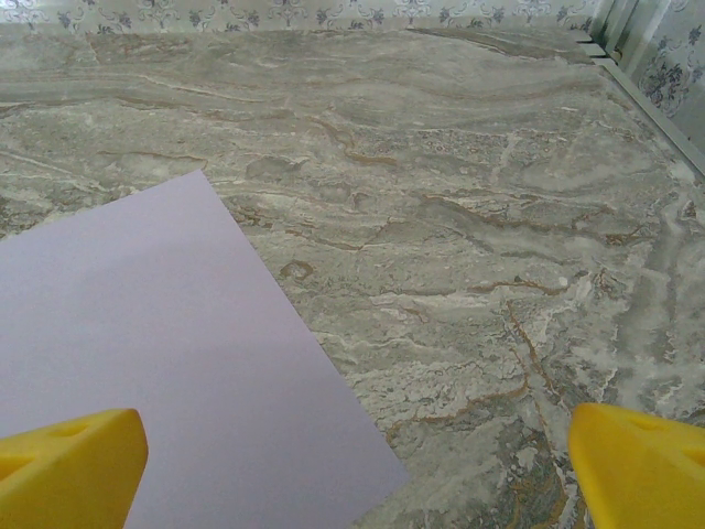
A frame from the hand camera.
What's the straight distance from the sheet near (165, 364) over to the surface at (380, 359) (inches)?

approx. 3.4 inches

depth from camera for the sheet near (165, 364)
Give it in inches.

approx. 6.7 inches

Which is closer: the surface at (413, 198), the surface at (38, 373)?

the surface at (38, 373)

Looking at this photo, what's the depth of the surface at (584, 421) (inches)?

approx. 3.5 inches

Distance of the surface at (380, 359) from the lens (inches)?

approx. 6.8 inches

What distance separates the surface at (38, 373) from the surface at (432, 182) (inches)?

approx. 8.0 inches

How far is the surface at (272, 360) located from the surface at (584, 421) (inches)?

approx. 4.6 inches

